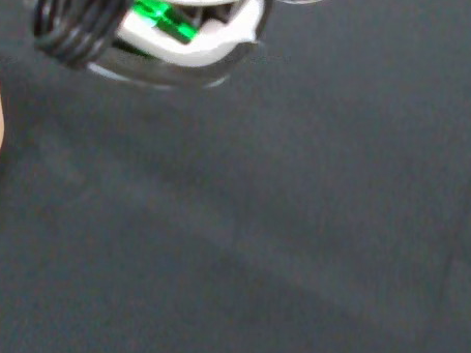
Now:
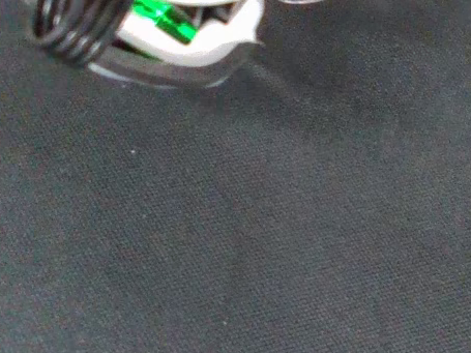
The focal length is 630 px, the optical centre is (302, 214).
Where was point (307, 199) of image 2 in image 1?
[267, 201]
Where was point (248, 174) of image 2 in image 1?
[245, 189]
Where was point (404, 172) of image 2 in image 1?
[306, 194]
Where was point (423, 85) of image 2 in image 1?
[317, 158]
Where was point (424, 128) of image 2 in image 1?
[316, 176]
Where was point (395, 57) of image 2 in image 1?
[307, 145]
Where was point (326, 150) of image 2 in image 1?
[276, 182]
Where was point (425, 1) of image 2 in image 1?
[321, 121]
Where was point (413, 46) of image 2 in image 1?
[314, 140]
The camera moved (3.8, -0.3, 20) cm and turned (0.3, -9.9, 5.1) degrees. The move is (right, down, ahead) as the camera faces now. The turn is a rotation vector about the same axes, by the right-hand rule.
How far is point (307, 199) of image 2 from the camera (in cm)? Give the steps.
Match in image 1: (267, 201)
Lens distortion: small
Without the rotation = (267, 201) rotated by (-0.3, 9.9, -5.1) degrees = (375, 203)
Shift in x = 375 - 307 = 68 px
Pixels from centre = 375 - 302 = 73 px
Depth = (focal length * move right - pixels from centre * move ahead) / shift = (630 * 3.8 - 73 * 20) / 68 = (2394 - 1460) / 68 = 934 / 68 = 13.7 cm
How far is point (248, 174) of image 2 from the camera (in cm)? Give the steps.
Match in image 1: (245, 189)
Lens distortion: small
Without the rotation = (245, 189) rotated by (-0.3, 9.9, -5.1) degrees = (352, 193)
Shift in x = 352 - 248 = 104 px
Pixels from centre = 352 - 302 = 50 px
Depth = (focal length * move right - pixels from centre * move ahead) / shift = (630 * 3.8 - 50 * 20) / 104 = (2394 - 1000) / 104 = 1394 / 104 = 13.4 cm
